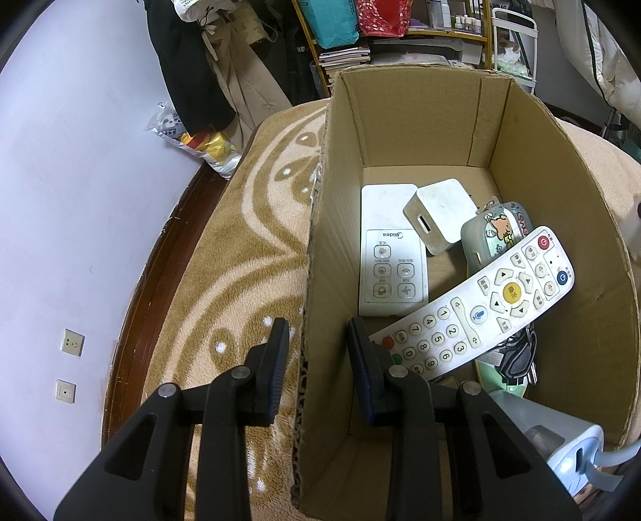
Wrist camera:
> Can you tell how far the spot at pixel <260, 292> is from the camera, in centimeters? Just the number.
22
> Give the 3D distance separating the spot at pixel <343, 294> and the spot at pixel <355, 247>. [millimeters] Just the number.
48
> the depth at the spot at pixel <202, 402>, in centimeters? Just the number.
6
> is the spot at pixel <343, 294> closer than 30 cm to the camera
yes
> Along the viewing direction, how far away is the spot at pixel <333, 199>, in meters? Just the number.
0.11
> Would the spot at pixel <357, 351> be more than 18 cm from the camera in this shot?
no
